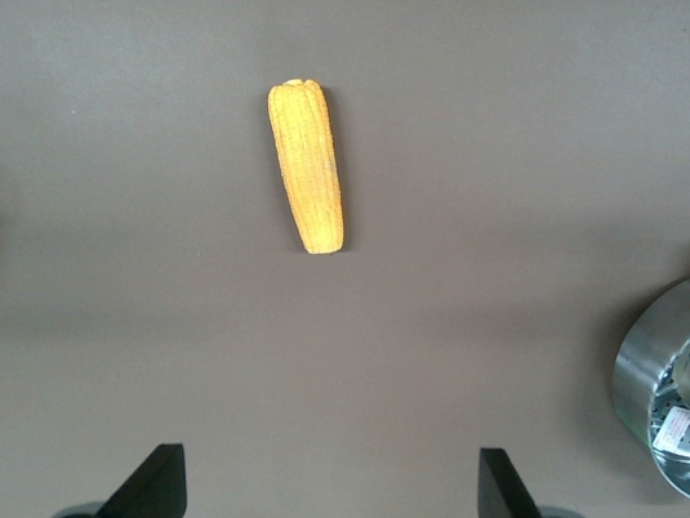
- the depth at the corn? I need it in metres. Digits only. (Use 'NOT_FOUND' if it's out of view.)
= 0.439
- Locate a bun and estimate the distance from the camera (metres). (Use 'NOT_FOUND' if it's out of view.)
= NOT_FOUND
